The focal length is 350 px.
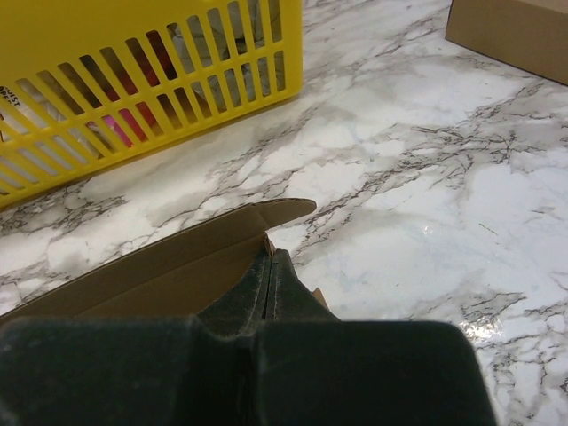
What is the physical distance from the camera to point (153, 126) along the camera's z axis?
0.306 m

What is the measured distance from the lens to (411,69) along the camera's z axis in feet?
1.101

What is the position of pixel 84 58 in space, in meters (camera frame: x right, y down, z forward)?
(-0.139, -0.108, 0.237)

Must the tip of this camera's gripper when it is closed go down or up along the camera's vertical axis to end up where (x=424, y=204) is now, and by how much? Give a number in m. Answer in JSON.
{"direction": "up", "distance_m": 0.027}

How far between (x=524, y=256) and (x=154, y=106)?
0.960 feet

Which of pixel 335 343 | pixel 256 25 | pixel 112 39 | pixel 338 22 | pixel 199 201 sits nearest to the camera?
pixel 335 343

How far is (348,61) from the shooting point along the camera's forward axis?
357 mm

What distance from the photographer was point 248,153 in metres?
0.313

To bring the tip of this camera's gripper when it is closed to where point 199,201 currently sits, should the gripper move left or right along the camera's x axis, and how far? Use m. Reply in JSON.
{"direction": "left", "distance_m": 0.067}

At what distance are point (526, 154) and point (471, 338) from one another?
152 millimetres

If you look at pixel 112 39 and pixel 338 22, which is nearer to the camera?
pixel 112 39

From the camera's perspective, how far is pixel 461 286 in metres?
0.221

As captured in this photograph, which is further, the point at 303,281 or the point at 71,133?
the point at 71,133

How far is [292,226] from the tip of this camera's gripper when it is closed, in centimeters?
11.6

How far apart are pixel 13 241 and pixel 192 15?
0.814ft

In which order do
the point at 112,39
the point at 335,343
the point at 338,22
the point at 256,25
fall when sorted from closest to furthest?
the point at 335,343, the point at 112,39, the point at 256,25, the point at 338,22

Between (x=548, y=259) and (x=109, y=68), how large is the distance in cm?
32.2

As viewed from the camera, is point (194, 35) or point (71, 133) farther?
point (71, 133)

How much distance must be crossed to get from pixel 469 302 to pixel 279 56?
23.2 cm

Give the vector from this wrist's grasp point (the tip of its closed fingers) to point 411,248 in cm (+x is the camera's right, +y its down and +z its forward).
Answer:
(9.2, 0.3, 9.1)

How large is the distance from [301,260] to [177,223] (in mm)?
108

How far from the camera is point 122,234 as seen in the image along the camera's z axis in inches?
11.34

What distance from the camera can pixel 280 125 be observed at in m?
0.325

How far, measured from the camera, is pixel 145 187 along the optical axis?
31.2 centimetres

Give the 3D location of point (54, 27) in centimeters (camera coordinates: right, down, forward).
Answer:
(-14.4, -11.6, 21.3)

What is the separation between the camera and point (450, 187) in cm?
26.0

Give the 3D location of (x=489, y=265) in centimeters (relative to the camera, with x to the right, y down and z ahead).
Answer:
(13.2, 3.3, 22.4)
